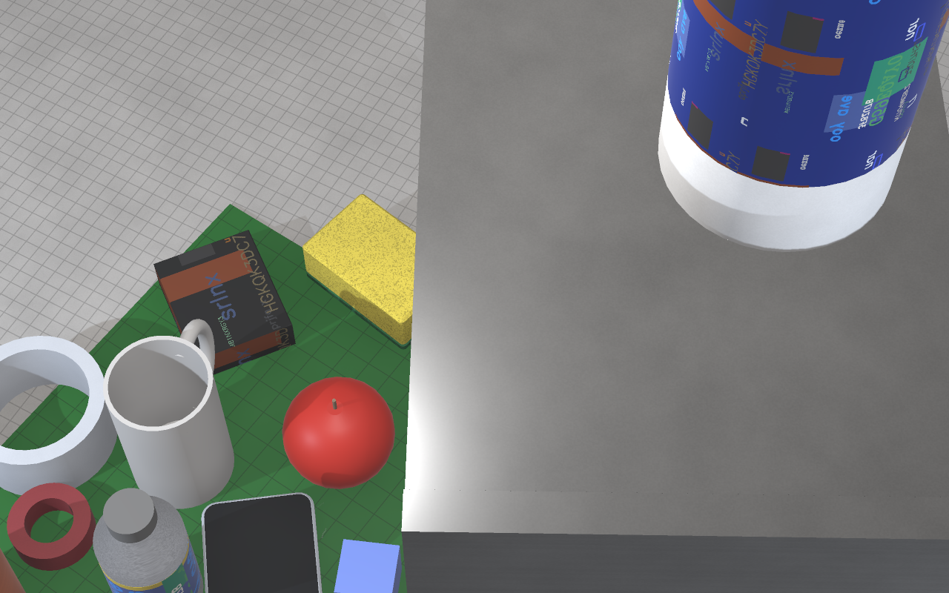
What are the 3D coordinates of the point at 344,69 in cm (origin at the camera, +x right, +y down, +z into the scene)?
(-10.2, -17.8, 136.0)

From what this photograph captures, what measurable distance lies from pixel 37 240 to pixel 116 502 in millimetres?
316

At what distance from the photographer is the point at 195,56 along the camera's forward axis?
1.367 m

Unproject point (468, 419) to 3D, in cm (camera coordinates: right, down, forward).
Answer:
(-0.2, 4.2, 59.3)

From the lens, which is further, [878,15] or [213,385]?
[213,385]

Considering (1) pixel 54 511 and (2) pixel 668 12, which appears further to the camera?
(1) pixel 54 511

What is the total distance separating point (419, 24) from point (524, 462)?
2.781 feet

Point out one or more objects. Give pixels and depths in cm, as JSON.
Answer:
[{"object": "box", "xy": [227, 299], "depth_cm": 121.1}, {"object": "bottle", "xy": [144, 546], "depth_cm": 103.2}]

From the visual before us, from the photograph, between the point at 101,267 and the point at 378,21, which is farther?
the point at 378,21

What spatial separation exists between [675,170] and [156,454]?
552mm

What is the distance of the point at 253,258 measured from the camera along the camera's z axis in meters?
1.229

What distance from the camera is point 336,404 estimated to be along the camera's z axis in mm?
1120

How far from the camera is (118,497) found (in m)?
1.029

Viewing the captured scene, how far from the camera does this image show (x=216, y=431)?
3.639 feet

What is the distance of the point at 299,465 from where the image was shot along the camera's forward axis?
3.701 feet

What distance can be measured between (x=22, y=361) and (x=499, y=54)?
605 millimetres

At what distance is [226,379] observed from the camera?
1.209m

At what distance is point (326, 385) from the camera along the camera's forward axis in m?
1.133
